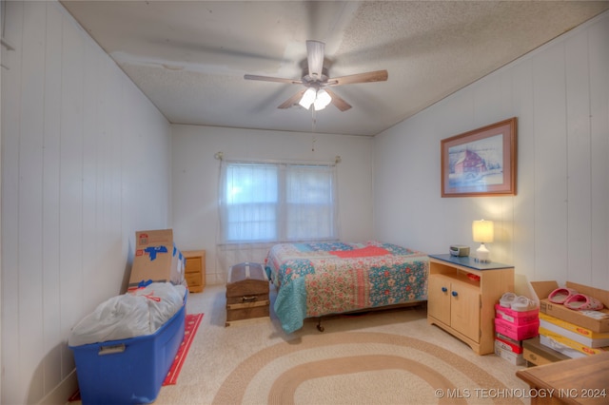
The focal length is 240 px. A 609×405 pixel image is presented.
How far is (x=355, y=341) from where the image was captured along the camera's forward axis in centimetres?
222

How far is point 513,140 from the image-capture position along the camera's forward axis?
2186 millimetres

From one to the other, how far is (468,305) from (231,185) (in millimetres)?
3470

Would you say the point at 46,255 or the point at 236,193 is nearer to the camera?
the point at 46,255

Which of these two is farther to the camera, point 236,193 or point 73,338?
point 236,193

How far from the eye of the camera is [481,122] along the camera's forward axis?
99.0 inches

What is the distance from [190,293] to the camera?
345 cm

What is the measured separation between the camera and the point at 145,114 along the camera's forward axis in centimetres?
285

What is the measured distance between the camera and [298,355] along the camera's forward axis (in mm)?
2031

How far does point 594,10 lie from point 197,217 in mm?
4676

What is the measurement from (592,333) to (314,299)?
193cm

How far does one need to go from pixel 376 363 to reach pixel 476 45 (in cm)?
276

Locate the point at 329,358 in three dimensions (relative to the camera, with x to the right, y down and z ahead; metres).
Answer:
(0.21, 1.31, 1.97)

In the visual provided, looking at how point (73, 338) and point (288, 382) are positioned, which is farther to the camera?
point (288, 382)

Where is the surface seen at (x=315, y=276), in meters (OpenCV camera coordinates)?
(0.11, 0.75, 2.38)

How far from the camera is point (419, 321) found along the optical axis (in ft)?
8.48

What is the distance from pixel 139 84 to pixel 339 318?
11.3 feet

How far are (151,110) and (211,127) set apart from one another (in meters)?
1.00

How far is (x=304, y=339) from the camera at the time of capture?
227cm

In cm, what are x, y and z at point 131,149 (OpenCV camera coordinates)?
(-185, -56, 252)

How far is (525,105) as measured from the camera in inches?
83.3

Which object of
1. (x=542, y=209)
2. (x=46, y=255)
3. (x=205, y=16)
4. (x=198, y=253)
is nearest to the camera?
(x=46, y=255)

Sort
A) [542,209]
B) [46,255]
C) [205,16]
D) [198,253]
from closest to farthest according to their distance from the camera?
[46,255] < [205,16] < [542,209] < [198,253]
